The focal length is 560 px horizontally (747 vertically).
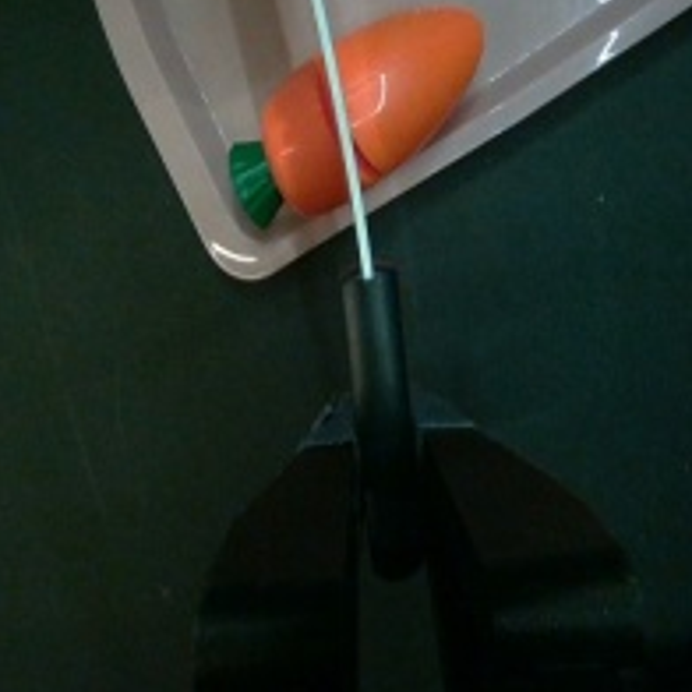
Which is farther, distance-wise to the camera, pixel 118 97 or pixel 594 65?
pixel 118 97

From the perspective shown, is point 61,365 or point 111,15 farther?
point 61,365

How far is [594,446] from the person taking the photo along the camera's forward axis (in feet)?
0.667

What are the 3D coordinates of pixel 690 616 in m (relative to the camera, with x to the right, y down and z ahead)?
(0.133, 0.079, 0.208)

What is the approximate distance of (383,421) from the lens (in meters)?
0.113

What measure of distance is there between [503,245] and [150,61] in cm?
13.1

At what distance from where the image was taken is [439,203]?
0.198 meters

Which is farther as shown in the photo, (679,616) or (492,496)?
(679,616)

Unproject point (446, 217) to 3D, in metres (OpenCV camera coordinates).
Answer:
(0.036, -0.035, 0.198)

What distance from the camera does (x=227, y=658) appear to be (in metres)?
0.071

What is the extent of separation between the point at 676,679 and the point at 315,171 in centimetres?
19.4

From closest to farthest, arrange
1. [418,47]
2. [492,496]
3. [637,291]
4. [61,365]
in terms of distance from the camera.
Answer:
[492,496]
[418,47]
[637,291]
[61,365]

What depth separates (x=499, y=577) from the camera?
73 millimetres

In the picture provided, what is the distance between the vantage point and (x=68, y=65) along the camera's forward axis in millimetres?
207

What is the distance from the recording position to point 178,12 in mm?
198

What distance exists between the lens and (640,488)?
204 mm

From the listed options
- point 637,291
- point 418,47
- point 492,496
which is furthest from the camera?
point 637,291

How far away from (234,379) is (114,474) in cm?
6.0

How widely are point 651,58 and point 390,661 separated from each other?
0.195 m

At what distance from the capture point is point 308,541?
0.080 m

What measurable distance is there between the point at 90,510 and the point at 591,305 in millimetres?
207

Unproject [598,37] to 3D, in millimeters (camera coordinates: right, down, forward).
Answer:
(82, -75, 178)

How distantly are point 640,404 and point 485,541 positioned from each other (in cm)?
14.9
